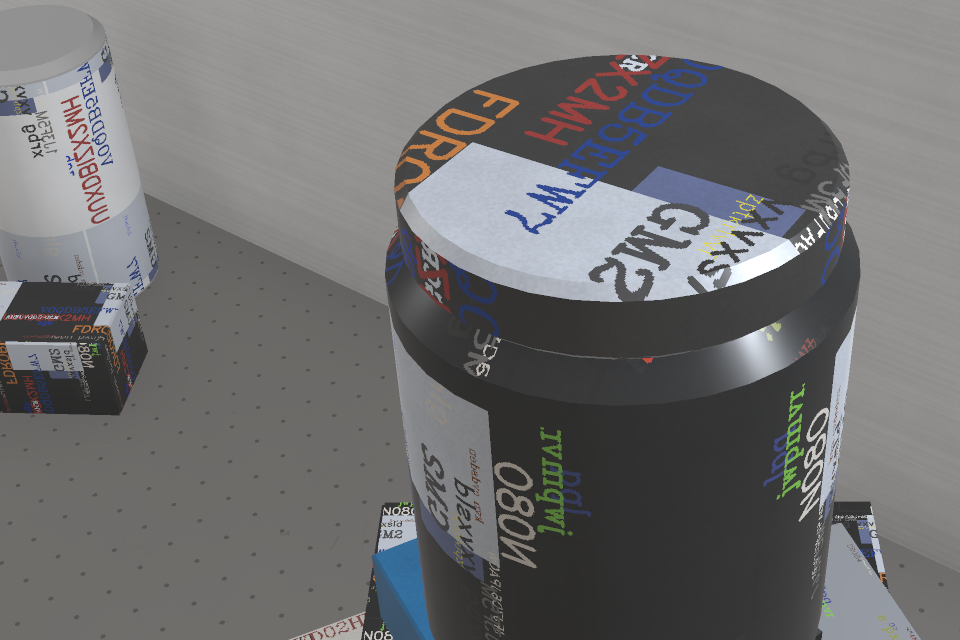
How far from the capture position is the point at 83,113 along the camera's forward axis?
0.599 m

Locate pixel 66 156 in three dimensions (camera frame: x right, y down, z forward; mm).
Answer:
(-167, -66, 603)

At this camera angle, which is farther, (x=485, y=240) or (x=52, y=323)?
(x=52, y=323)

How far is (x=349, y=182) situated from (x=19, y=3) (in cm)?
21.6

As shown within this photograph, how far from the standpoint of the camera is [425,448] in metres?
0.271

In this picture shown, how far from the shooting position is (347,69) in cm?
58.2

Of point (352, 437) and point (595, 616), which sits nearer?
point (595, 616)

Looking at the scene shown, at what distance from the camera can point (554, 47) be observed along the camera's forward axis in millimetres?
505

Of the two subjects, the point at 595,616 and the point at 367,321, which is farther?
the point at 367,321

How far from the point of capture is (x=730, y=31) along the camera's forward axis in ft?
1.489

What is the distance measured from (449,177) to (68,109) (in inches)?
14.85

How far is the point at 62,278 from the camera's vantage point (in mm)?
635

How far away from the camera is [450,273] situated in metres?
0.241

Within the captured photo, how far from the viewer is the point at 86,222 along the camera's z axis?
2.044 ft

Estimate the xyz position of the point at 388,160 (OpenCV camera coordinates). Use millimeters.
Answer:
(-36, -63, 595)

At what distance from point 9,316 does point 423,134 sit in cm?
37.4

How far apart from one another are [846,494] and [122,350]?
0.287m

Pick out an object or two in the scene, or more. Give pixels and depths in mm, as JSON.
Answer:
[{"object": "can", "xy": [67, 156], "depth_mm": 603}]
